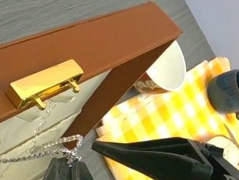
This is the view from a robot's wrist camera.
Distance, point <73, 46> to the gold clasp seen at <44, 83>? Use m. 0.033 meters.
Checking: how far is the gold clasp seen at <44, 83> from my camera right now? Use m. 0.109 meters.
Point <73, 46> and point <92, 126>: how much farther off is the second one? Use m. 0.134 meters.
